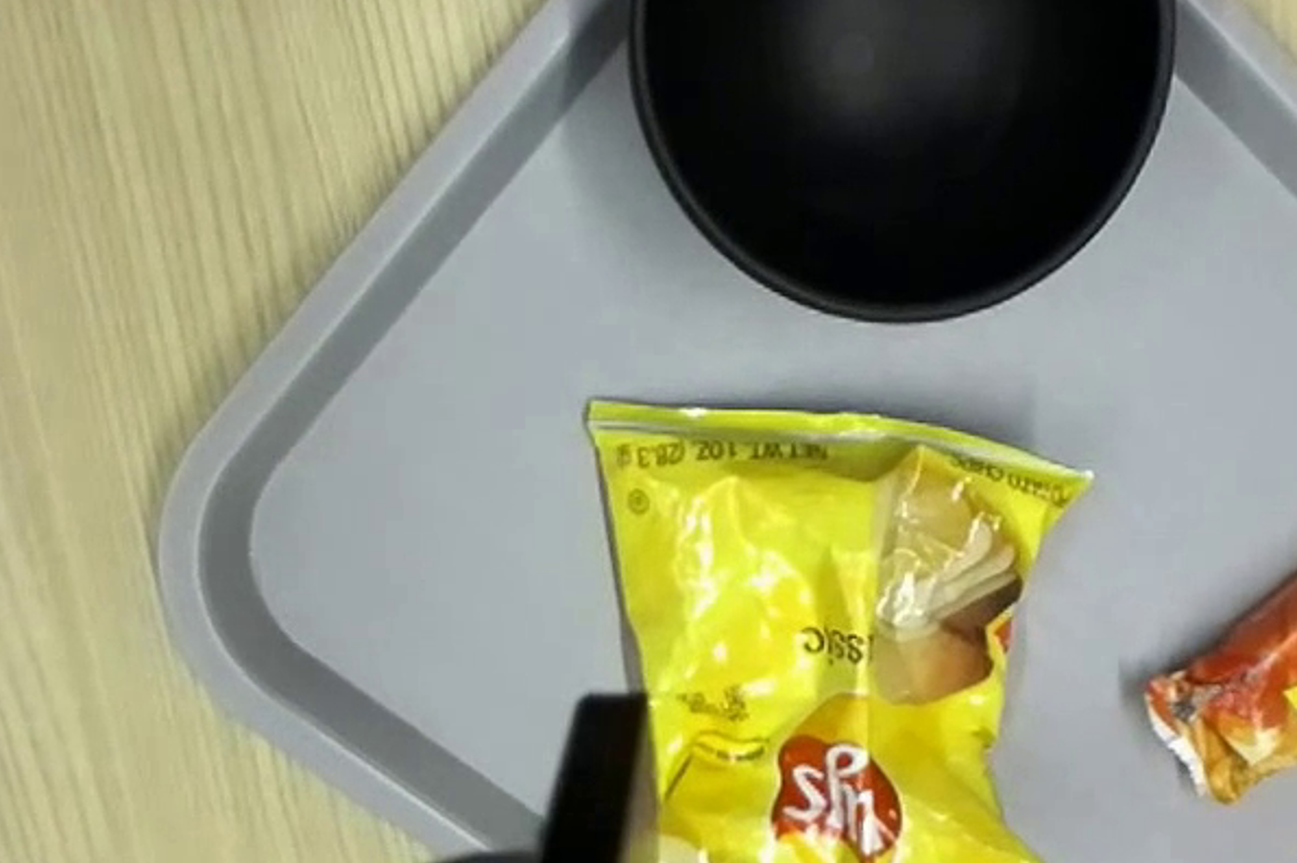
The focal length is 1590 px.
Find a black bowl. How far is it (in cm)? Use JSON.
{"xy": [901, 42], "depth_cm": 39.7}
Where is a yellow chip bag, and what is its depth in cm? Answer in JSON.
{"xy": [792, 633], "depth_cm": 40.6}
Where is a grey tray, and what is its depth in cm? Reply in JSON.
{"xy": [1228, 345], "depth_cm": 44.4}
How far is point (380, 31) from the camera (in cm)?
38.9
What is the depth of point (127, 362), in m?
0.399
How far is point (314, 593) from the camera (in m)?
0.419
